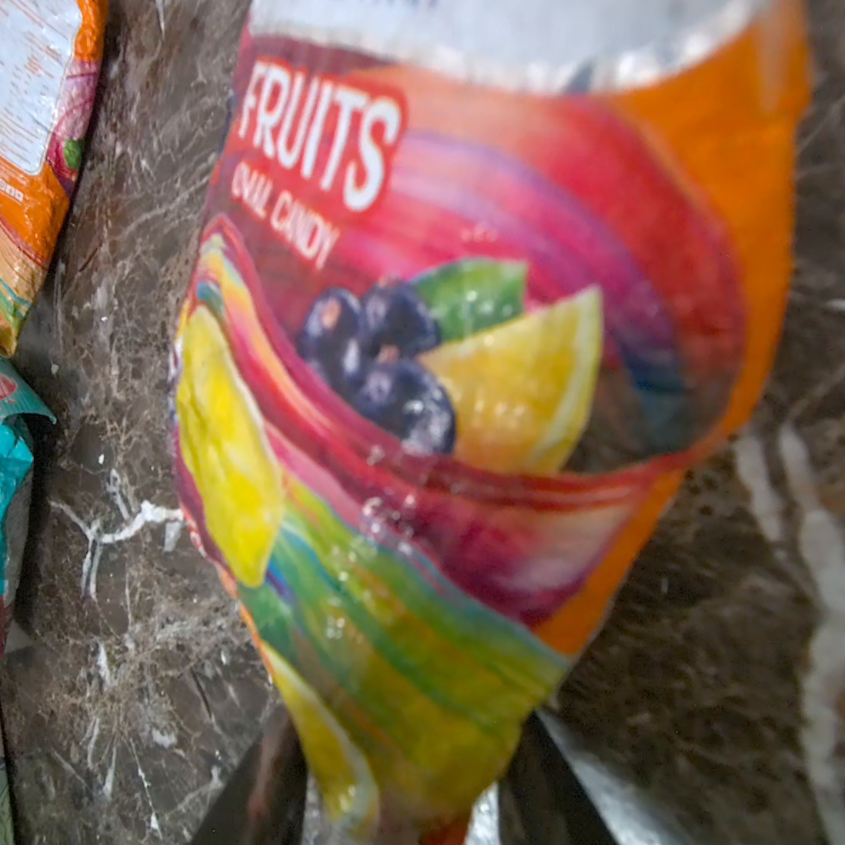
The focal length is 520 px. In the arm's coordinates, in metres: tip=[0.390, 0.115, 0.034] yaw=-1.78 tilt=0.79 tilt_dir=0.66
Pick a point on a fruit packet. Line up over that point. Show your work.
Fruit packet: pixel (15, 25)
Going straight down, the gripper lands at: (396, 724)
Error right in the image ≈ -0.165 m
Error up in the image ≈ 0.188 m
Image right, in the arm's axes = (cos(yaw), sin(yaw)) = (cos(-1.78), sin(-1.78)) = (-0.208, -0.978)
Image up, in the arm's axes = (-sin(yaw), cos(yaw)) = (0.978, -0.208)
Move = error right · image right + error up · image up = -0.165 · (-0.208, -0.978) + 0.188 · (0.978, -0.208) = (0.218, 0.122) m
Target = tip + move = (0.390, 0.115) + (0.218, 0.122) = (0.608, 0.237) m
Distance to move = √(0.218² + 0.122²) = 0.250 m
Lined up before moving (within 0.02 m)? 0.250 ≥ 0.02, so no
